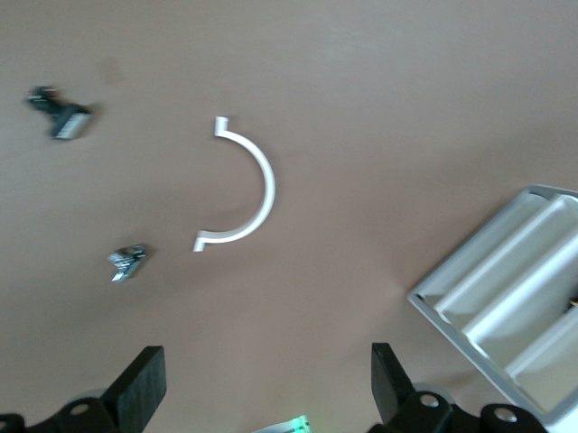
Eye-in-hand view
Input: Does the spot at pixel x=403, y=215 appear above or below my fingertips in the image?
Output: above
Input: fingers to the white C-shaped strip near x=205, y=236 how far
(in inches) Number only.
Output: 14.7
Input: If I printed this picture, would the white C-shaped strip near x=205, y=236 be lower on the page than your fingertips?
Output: no
